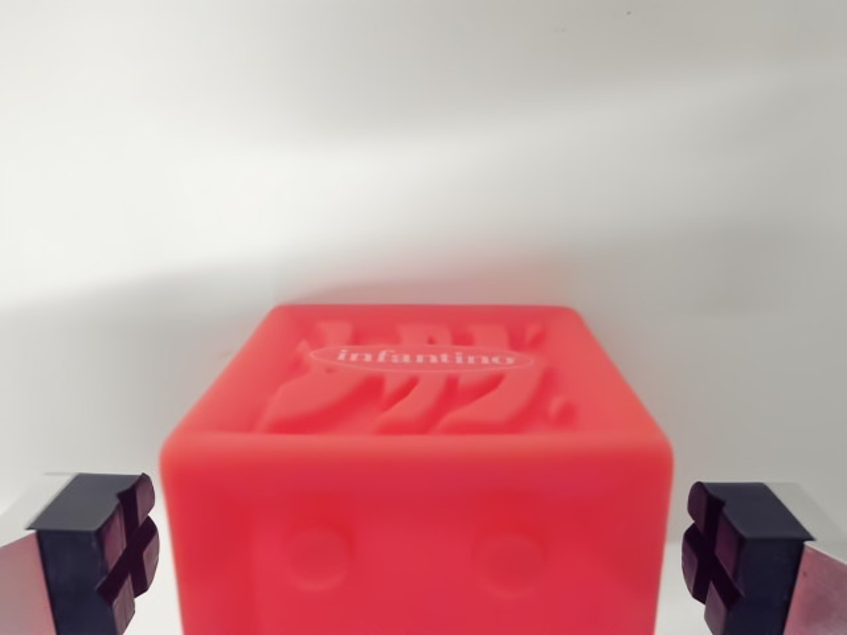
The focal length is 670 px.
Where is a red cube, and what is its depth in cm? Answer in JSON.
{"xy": [389, 470], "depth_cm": 7.0}
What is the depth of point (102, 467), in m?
0.13
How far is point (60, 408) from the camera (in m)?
0.12
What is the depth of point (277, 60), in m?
0.11
